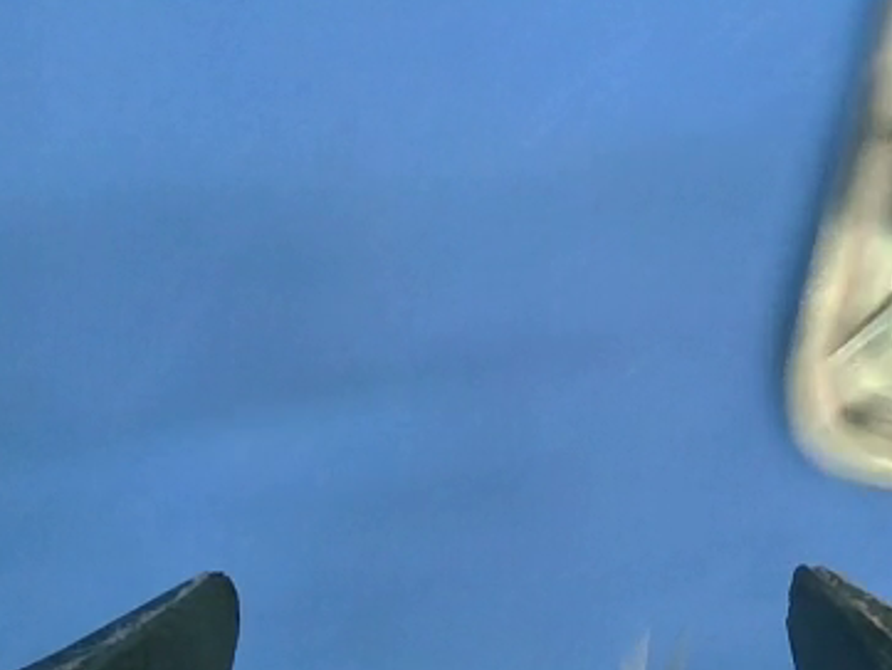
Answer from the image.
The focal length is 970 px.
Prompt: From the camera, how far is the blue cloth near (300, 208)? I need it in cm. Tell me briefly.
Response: Around 23.4 cm.

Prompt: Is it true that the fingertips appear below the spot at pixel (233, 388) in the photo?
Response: Yes.

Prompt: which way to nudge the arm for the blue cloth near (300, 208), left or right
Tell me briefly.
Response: Easy: left.

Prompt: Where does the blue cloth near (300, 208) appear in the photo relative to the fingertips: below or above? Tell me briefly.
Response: The blue cloth near (300, 208) appears above the fingertips in the photo.

